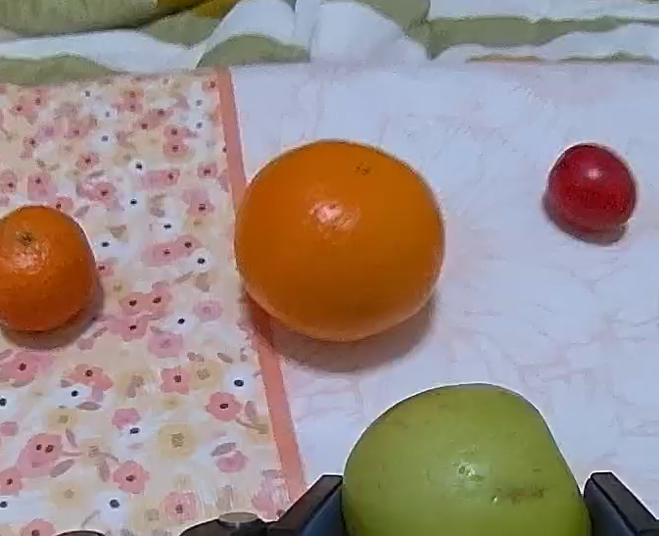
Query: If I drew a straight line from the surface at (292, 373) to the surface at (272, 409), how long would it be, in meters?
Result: 0.013
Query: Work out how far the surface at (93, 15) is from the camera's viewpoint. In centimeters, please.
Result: 60.4
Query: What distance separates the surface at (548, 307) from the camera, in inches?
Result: 9.1
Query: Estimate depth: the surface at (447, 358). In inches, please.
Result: 8.4
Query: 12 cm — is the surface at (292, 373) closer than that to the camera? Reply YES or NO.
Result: NO.
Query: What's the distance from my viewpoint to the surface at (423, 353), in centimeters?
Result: 21.5
